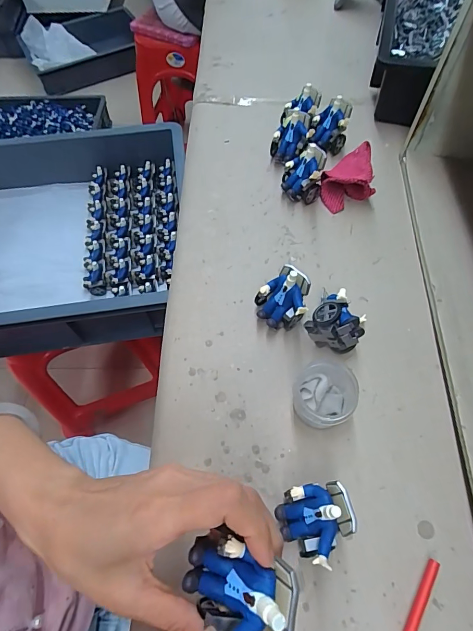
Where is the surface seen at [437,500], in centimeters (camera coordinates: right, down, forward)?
(16.7, 15.3, 30.6)

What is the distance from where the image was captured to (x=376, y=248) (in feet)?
1.446

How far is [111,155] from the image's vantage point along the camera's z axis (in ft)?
2.519

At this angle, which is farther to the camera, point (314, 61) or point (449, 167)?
point (314, 61)

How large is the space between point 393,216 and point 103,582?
18.03 inches

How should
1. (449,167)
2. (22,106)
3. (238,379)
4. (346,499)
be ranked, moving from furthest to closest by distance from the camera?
(22,106), (449,167), (238,379), (346,499)

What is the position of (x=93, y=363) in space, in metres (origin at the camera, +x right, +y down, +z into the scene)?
(-0.446, 0.149, 1.166)

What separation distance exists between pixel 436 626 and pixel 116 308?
48.0 cm

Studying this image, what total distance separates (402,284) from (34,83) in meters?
2.524

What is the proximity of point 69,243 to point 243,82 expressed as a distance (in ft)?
1.519

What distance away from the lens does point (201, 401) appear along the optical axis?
0.352 metres

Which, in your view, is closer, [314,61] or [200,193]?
[200,193]

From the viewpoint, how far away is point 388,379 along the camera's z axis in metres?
0.361

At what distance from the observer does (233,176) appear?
0.508 m

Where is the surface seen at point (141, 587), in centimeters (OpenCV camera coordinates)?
(-4.9, 14.1, 19.3)

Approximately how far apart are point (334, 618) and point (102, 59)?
257.1 centimetres

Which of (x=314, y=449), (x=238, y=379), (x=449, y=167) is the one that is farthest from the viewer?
(x=449, y=167)

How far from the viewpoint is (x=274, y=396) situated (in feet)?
1.155

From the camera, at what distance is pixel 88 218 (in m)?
0.767

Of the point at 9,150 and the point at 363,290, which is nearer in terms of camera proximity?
the point at 363,290

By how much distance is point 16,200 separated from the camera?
0.815 m

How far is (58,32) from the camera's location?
213.5 centimetres

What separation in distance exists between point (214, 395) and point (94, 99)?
193.2 cm
